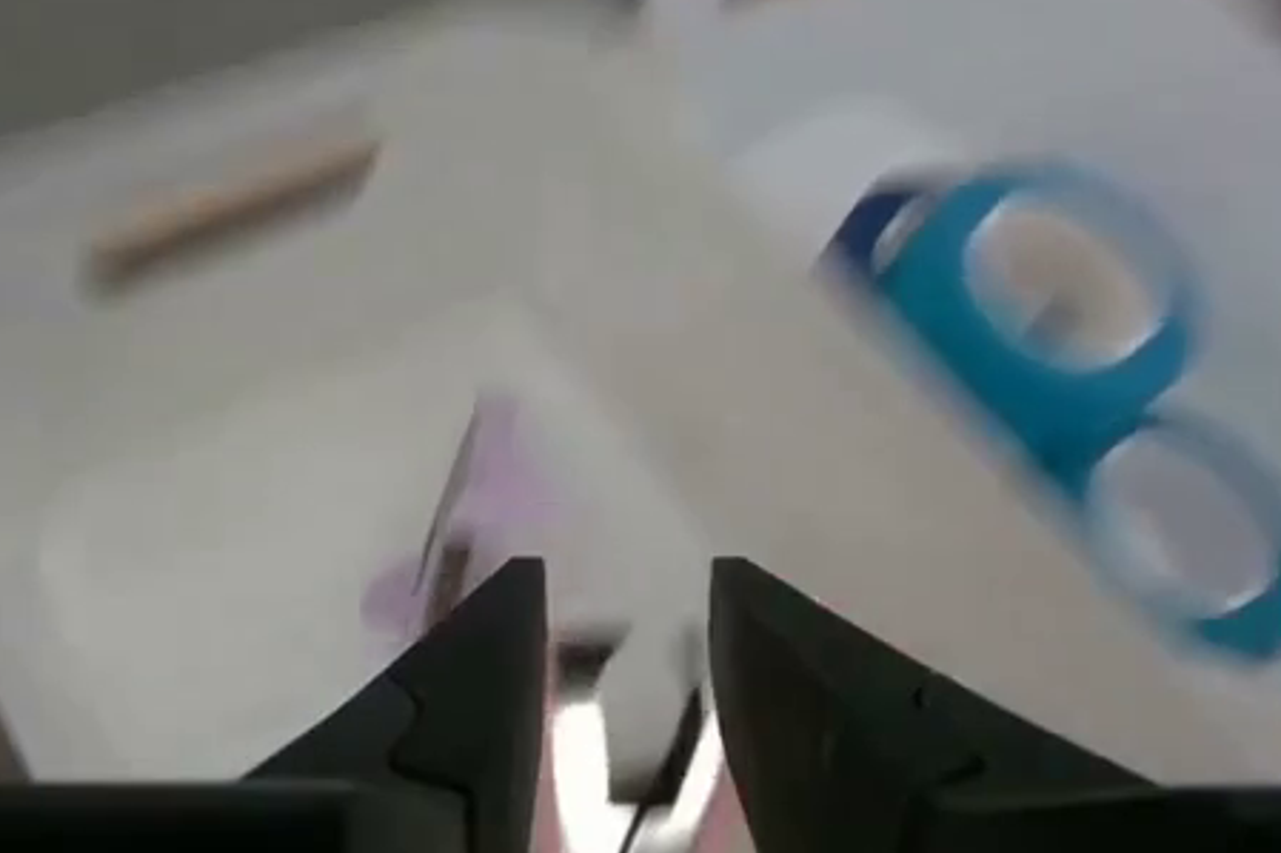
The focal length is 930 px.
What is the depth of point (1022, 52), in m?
0.248
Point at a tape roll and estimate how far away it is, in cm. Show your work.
Position in the image: (1019, 258)
Endpoints: (946, 186), (1154, 398)
Apparent size = √((1154 - 946)² + (398 - 186)²) = 297 px
True size ≈ 6.2 cm
Depth = focal length · true size / apparent size = 930 · 6.2 / 297 = 19.4 cm
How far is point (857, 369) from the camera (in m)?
0.155
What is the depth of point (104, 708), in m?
0.166
